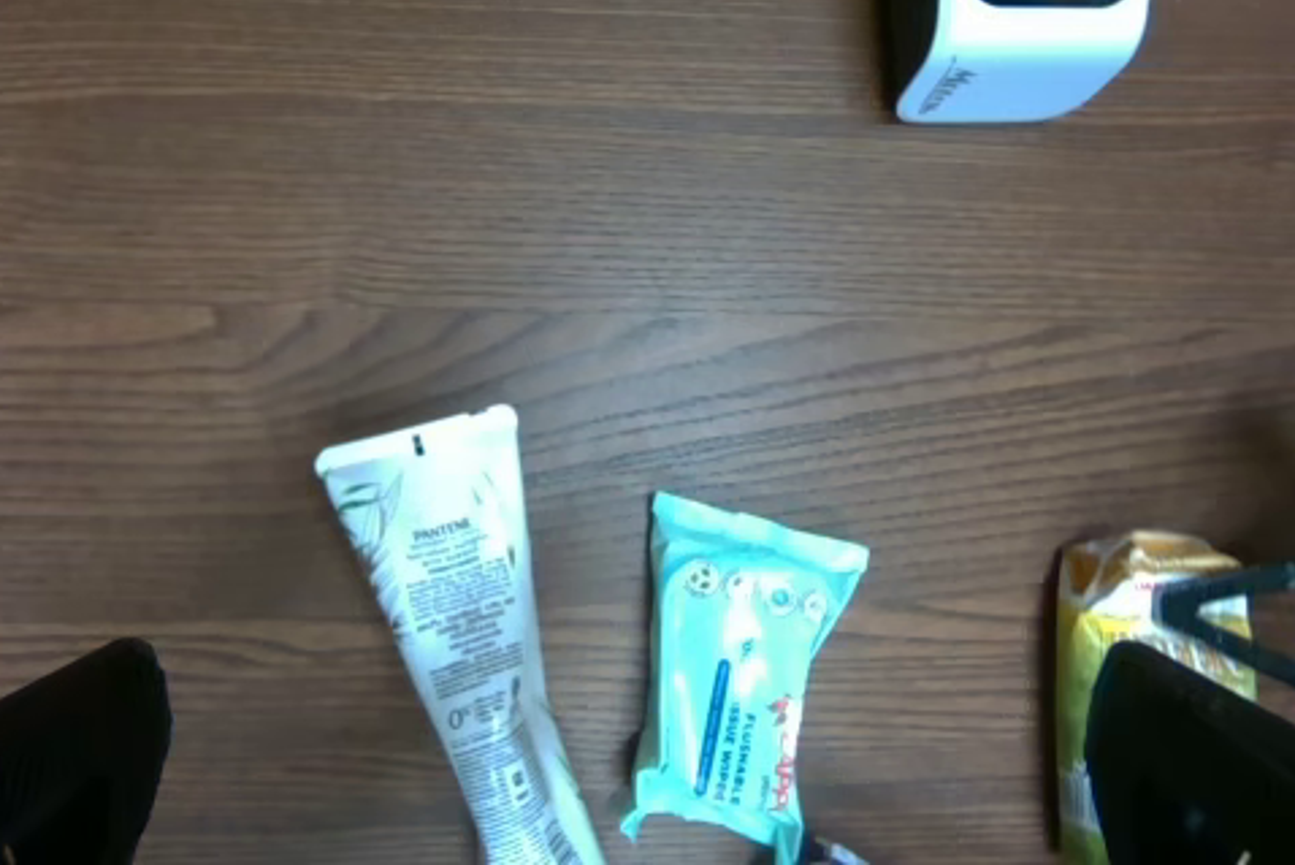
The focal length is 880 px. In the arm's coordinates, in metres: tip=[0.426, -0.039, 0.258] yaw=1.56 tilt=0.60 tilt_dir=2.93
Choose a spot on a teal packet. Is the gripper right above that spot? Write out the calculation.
Teal packet: at (757, 578)
Where the gripper would land: (521, 552)
Error right in the picture ~ 0.092 m
Error up in the picture ~ -0.010 m
Picture right, in the arm's axes = (cos(yaw), sin(yaw)) = (cos(1.56), sin(1.56)) = (0.011, 1.000)
Picture up, in the arm's axes = (-sin(yaw), cos(yaw)) = (-1.000, 0.011)
Move = error right * picture right + error up * picture up = 0.092 * (0.011, 1.000) + (-0.010) * (-1.000, 0.011) = (0.011, 0.092) m
Goal = tip + move = (0.426, -0.039) + (0.011, 0.092) = (0.437, 0.053) m
Length of the move = sqrt(0.011**2 + 0.092**2) = 0.093 m
Lined up (within 0.02 m)? 0.093 >= 0.02, so no
